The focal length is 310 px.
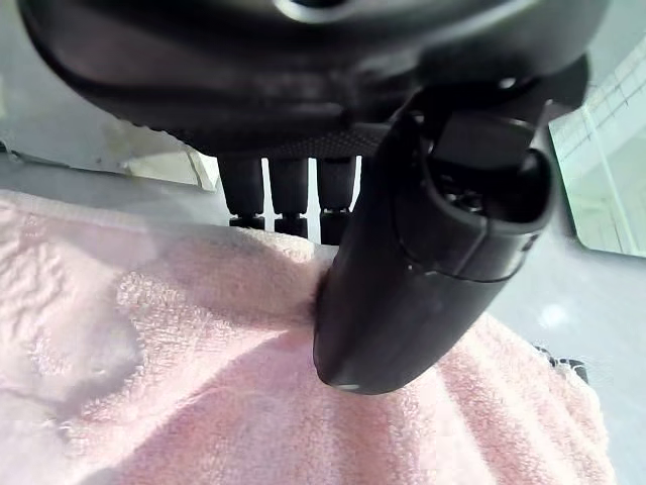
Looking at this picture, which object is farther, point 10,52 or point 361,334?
point 10,52

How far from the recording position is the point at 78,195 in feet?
0.713

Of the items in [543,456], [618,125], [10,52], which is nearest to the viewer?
[543,456]

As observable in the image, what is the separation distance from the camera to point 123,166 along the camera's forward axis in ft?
0.731

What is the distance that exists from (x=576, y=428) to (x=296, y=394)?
105 millimetres

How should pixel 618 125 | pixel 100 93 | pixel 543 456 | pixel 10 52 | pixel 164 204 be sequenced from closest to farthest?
pixel 100 93 → pixel 543 456 → pixel 10 52 → pixel 164 204 → pixel 618 125

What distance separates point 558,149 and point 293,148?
328 mm

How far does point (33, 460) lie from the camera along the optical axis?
0.343 feet

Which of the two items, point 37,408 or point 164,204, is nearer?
point 37,408

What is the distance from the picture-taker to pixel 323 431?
90mm

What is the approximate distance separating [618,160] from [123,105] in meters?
0.342

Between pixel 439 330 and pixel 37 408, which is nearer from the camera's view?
pixel 439 330

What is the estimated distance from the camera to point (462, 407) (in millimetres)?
97

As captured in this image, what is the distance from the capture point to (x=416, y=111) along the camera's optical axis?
54 mm

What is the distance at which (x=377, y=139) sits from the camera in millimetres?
70

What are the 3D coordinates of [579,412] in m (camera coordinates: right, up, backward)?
(0.092, -0.060, -0.116)

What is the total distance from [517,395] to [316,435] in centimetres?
7.0

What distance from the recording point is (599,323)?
8.65 inches

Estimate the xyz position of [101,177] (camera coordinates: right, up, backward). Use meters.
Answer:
(-0.175, 0.057, -0.226)

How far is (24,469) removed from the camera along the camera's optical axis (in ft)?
0.343

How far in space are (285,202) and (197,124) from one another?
6.4 centimetres

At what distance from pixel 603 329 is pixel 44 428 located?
0.312m

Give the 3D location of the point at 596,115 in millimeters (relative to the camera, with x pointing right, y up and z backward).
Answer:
(241, 129, -284)
